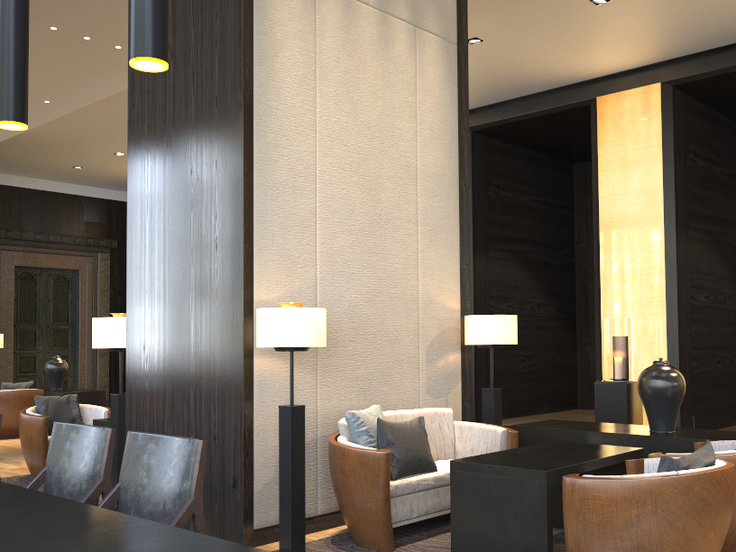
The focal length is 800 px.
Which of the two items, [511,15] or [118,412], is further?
[511,15]

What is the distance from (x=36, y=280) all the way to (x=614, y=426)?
1326 cm

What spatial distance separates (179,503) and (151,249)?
113 inches

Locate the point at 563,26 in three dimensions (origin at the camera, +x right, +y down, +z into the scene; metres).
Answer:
(2.03, -2.58, 8.30)

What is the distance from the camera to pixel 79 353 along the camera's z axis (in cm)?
1629

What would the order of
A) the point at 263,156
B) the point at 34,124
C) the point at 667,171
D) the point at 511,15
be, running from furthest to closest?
the point at 34,124, the point at 667,171, the point at 511,15, the point at 263,156

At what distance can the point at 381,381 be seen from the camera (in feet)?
17.3

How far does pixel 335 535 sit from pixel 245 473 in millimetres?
682

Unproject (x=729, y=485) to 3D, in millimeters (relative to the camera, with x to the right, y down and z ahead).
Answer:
(1498, 869, 3217)

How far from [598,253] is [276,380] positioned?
6.26 meters

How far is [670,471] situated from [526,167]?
958cm

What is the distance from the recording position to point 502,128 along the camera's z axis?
11217mm

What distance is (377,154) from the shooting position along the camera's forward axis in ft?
17.7

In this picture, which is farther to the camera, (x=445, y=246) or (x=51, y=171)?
(x=51, y=171)

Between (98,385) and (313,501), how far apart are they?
12.8 meters

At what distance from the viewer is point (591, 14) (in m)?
8.00

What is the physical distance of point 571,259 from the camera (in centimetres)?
1321

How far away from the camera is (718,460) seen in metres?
3.43

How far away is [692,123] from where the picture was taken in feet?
31.9

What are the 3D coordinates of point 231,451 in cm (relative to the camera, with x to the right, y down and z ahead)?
(-77, 99, 449)

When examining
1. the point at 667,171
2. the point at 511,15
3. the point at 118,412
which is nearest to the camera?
the point at 118,412

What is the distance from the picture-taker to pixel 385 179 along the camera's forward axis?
17.8 feet

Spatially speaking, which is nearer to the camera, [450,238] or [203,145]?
[203,145]
